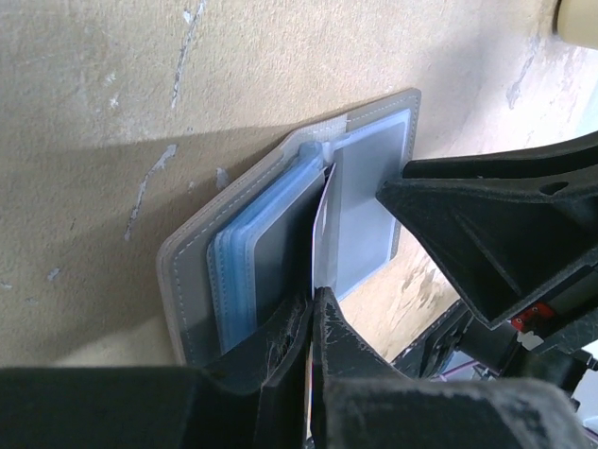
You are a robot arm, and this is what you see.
The surface at column 416, row 371 is at a depth of 44.1cm.
Depth-wise, of the surface at column 531, row 132 and the surface at column 593, row 64, the nearer is the surface at column 531, row 132.
Seen from the camera, the surface at column 104, row 99 lies at a depth of 9.9cm.
Measured from the camera, the surface at column 569, row 132 is 54.3cm away.
